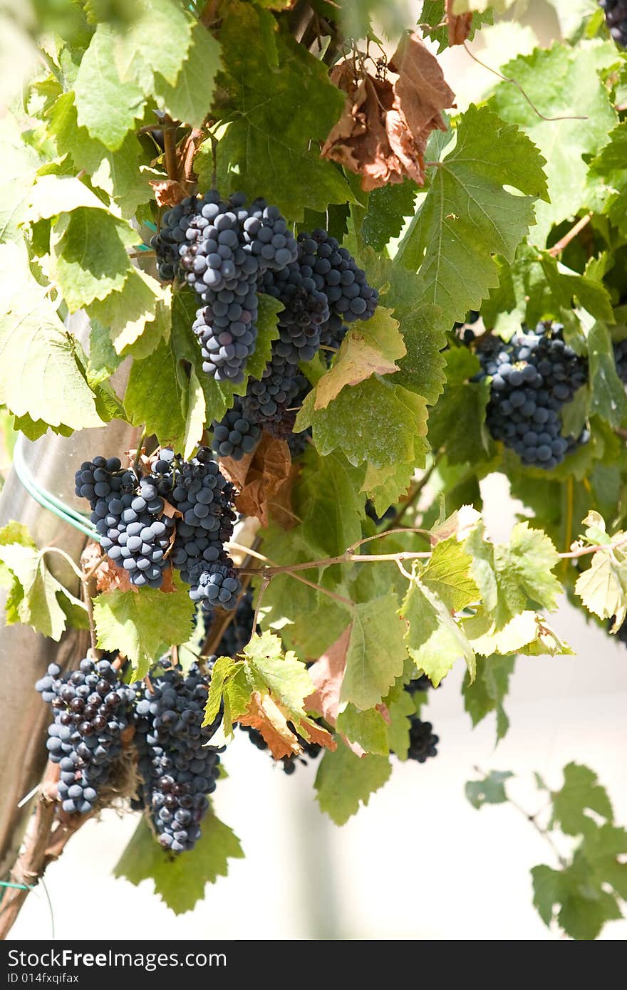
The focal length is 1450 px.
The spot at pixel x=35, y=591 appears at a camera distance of 100.0 centimetres.
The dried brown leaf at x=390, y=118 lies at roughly 82.0 centimetres from the camera.
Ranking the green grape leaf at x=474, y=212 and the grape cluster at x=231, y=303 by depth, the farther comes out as the green grape leaf.
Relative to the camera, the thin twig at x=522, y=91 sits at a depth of 99.7 centimetres.
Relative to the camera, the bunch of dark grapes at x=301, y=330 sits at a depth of 81.1 centimetres.
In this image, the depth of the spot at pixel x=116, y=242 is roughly 78.9 centimetres.
